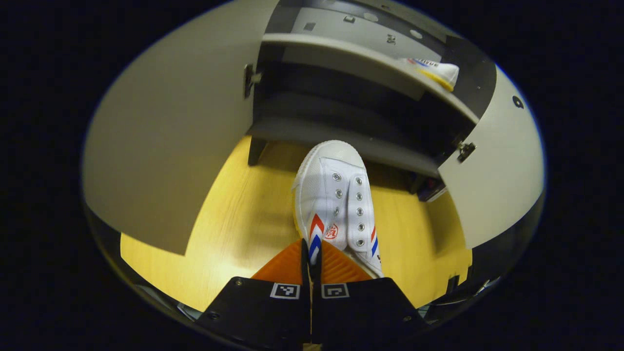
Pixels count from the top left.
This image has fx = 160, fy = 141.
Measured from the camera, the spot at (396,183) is 13.3 inches away.
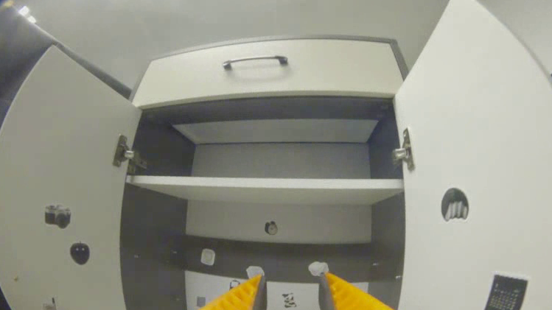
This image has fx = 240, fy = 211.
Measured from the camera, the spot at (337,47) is 16.2 inches away.
